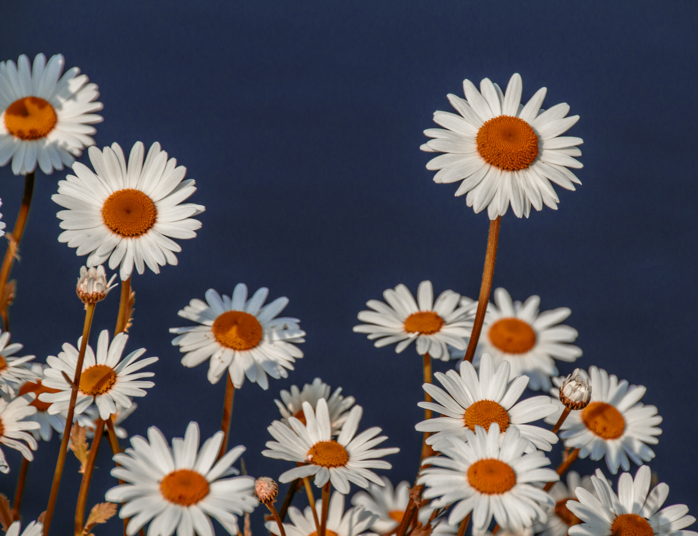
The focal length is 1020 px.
Question: Kindly provide the distance between the brown stem near (x=485, y=287) and the surface at (x=537, y=405). I need it in cm.
Answer: about 3.8 centimeters

Question: Estimate depth: the surface at (x=105, y=219). I need it in cm.
Answer: about 29.6 centimeters

Question: Tell me the distance from the viewpoint to the daisy flower near (x=504, y=148). I need it in cm.
Answer: about 30.1 centimeters

Question: what is distance between the surface at (x=581, y=441) and the daisy flower near (x=504, y=148)
I need it in cm.
Answer: about 10.9 centimeters

Question: depth from camera for the orange pollen disc near (x=507, y=142)
I need it in cm.
Answer: about 30.1 centimeters

